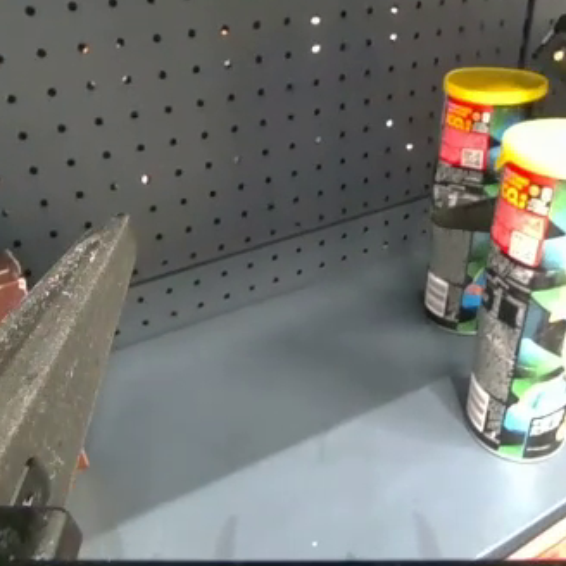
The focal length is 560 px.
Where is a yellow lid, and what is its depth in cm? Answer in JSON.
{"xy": [480, 85], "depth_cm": 39.3}
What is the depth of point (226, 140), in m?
0.458
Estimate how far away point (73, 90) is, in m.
0.383
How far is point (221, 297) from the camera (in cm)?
52.6
